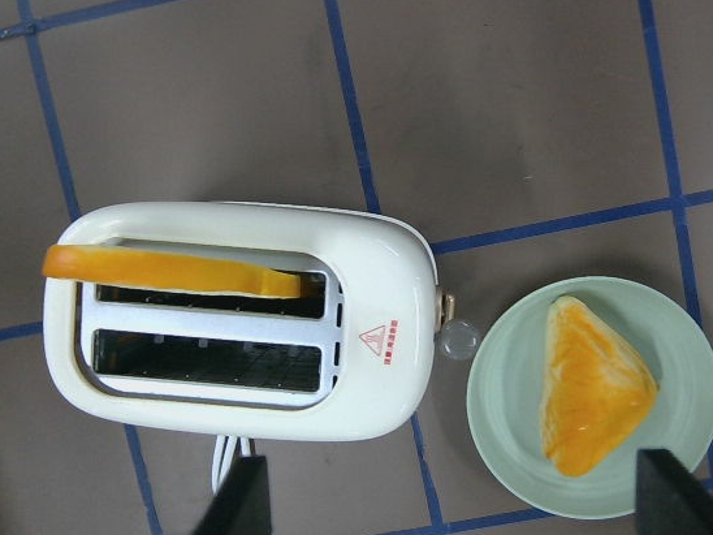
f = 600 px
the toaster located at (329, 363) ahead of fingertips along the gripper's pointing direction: 7 inches.
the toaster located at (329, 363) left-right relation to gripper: Left.
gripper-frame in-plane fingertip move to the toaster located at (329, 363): Left 2 inches, then down 1 inch.
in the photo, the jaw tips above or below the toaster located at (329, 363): Below.
